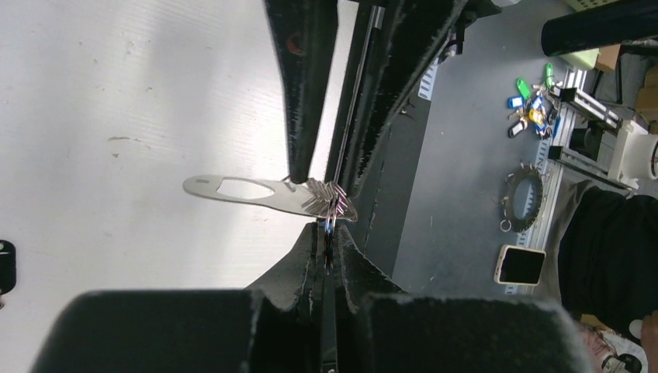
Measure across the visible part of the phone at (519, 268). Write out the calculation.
Physical span ≈ 8.0 cm
Edges: (516, 285), (523, 247)
Span in pixels = √((523 − 516)² + (285 − 247)²) = 39 px
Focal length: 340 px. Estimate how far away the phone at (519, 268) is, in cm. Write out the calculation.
Depth = focal length × physical span / span in pixels = 340 × 8.0 / 39 = 69.7 cm
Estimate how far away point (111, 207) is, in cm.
32.6
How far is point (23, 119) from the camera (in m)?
0.28
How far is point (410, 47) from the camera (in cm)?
9.4
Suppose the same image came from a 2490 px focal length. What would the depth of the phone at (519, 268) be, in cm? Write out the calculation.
Depth = focal length × physical span / span in pixels = 2490 × 8.0 / 39 = 510.8 cm
